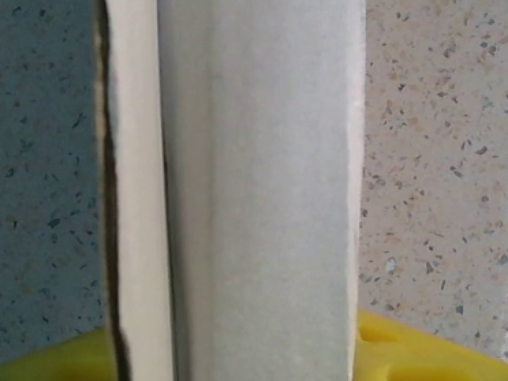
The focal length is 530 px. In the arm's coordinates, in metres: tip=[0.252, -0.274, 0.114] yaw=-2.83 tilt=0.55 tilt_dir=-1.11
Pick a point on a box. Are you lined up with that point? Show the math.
Box: at (256, 86)
Spot straight below the gripper: (262, 335)
Error right in the picture ~ 0.002 m
Error up in the picture ~ 0.038 m
Picture right, in the arm's axes = (cos(yaw), sin(yaw)) = (cos(-2.83), sin(-2.83)) = (-0.952, -0.307)
Picture up, in the arm's axes = (-sin(yaw), cos(yaw)) = (0.307, -0.952)
Move = error right * picture right + error up * picture up = 0.002 * (-0.952, -0.307) + 0.038 * (0.307, -0.952) = (0.010, -0.037) m
New position = tip + move = (0.252, -0.274) + (0.010, -0.037) = (0.262, -0.311) m
Length of the move = sqrt(0.010**2 + (-0.037)**2) = 0.038 m
Lined up (within 0.02 m)? 0.038 >= 0.02, so no
